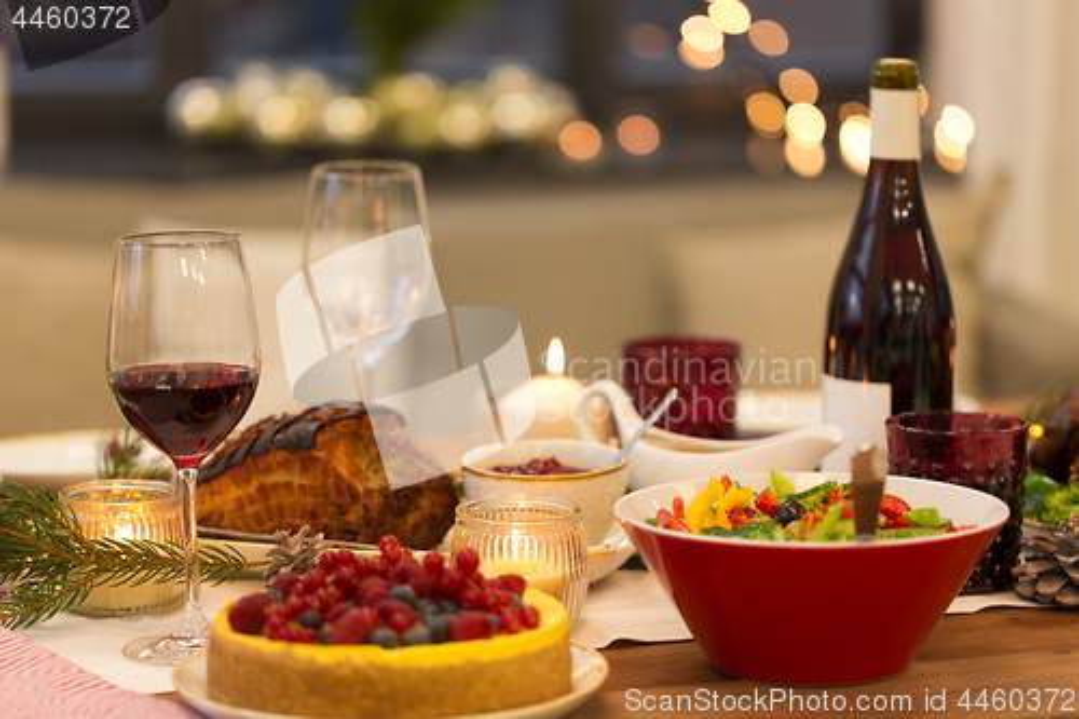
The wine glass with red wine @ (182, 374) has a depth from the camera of 109.2 centimetres.
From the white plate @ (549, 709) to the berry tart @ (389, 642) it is 9.3 centimetres.
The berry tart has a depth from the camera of 95.4 centimetres.
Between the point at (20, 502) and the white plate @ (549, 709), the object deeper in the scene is the point at (20, 502).
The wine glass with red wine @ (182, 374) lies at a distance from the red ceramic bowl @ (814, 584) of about 39.8 centimetres.
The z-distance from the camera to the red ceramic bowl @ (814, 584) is 103.8 centimetres.
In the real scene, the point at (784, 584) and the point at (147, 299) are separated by 41.4 centimetres, point to point.
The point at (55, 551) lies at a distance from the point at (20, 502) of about 5.3 centimetres.
